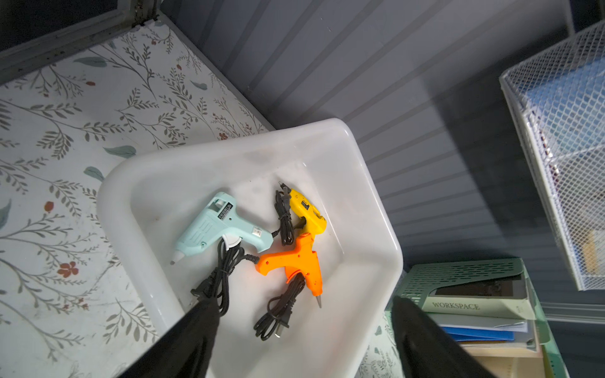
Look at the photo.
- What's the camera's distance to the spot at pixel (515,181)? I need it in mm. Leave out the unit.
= 408
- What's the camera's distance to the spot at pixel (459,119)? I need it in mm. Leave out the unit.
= 365
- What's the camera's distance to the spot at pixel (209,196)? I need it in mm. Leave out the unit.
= 324
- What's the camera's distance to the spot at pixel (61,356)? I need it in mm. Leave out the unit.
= 198
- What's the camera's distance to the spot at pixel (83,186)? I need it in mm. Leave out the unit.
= 239
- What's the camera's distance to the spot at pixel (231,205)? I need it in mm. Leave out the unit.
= 321
